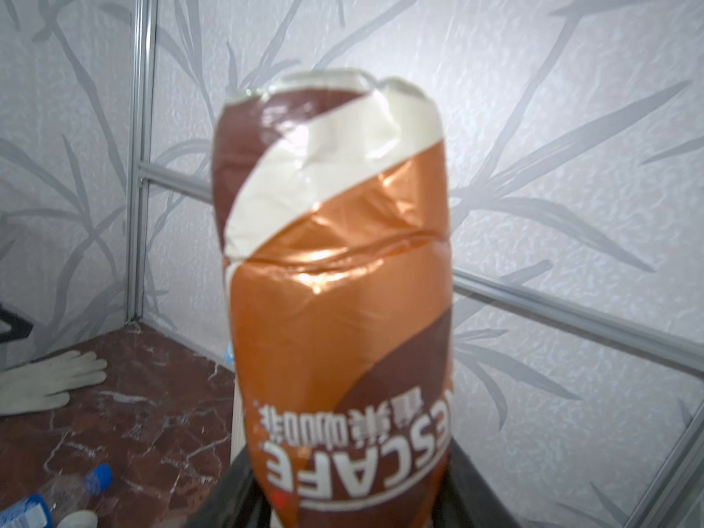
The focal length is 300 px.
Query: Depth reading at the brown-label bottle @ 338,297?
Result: 5.4 centimeters
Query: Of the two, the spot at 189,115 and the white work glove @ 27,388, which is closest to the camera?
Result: the white work glove @ 27,388
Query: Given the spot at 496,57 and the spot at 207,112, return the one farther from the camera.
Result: the spot at 207,112
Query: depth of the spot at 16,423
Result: 48.1 centimeters
